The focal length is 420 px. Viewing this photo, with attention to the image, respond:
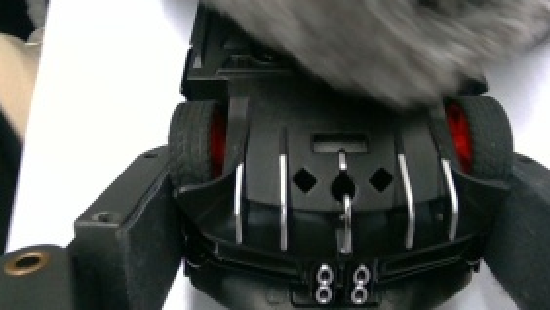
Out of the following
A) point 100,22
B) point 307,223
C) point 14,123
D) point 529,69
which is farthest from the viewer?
point 14,123

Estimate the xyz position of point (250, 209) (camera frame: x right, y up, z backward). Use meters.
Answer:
(-0.004, -0.010, -0.076)

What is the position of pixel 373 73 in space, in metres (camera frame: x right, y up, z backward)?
(0.021, 0.018, -0.090)

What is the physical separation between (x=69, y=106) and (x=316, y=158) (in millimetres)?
97

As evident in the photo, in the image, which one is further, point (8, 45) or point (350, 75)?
point (8, 45)

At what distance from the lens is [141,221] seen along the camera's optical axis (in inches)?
2.73

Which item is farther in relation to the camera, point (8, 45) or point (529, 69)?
point (8, 45)

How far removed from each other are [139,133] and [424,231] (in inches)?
3.58

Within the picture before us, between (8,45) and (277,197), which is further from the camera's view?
(8,45)

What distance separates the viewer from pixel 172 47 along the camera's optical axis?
14.5cm

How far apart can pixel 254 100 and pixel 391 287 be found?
0.044m

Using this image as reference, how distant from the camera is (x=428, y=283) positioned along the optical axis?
81 millimetres

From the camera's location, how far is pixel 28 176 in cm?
12.8

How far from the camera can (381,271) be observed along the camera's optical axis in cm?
7.6

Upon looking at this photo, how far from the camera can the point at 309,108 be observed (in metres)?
0.083

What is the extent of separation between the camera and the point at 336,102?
8.3cm

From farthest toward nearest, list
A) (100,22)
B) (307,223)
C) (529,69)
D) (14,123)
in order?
(14,123), (100,22), (529,69), (307,223)

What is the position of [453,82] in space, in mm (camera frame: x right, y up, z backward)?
(38, 15, -88)

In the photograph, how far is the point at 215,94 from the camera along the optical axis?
89mm

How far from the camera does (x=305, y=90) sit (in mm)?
85

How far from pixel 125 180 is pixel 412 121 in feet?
0.180

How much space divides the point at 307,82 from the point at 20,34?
457 millimetres
